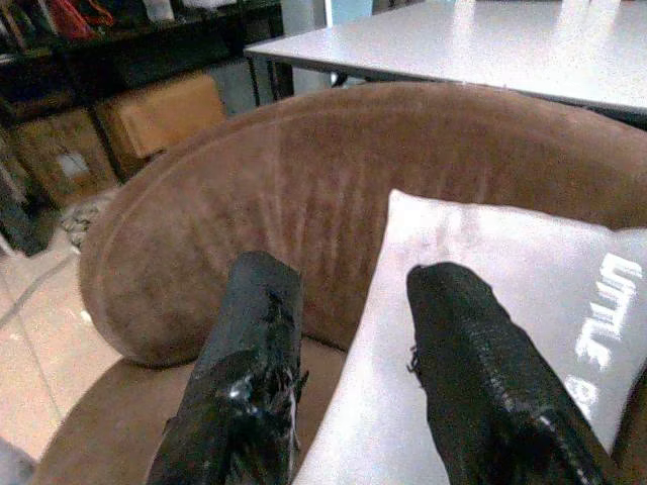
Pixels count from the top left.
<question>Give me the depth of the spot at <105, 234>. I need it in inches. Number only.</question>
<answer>22.7</answer>
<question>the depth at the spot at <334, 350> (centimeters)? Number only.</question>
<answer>64.9</answer>
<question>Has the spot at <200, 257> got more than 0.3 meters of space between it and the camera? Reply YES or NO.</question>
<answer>YES</answer>
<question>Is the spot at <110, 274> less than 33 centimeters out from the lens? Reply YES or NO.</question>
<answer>NO</answer>
